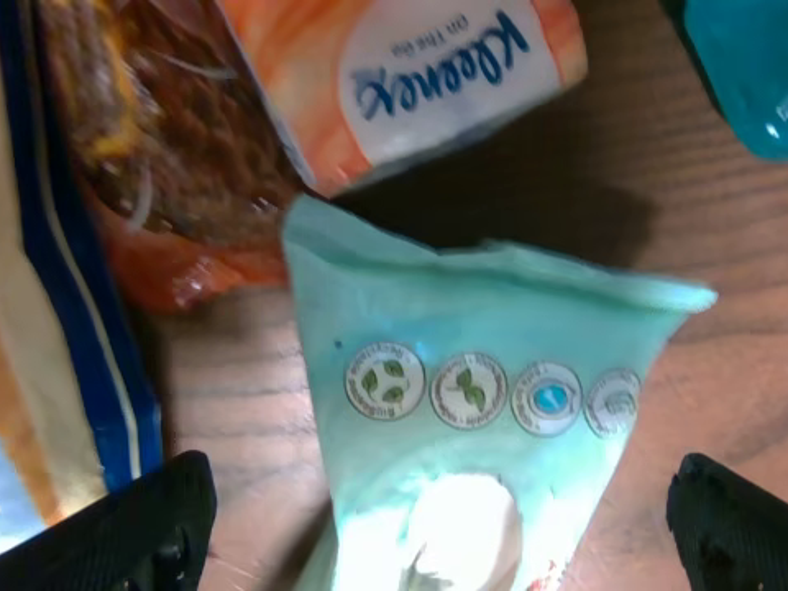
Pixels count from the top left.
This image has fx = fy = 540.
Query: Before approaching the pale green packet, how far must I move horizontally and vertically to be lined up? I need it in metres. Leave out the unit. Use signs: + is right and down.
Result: [0.008, -0.021]
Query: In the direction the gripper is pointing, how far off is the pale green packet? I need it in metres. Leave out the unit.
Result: 0.011
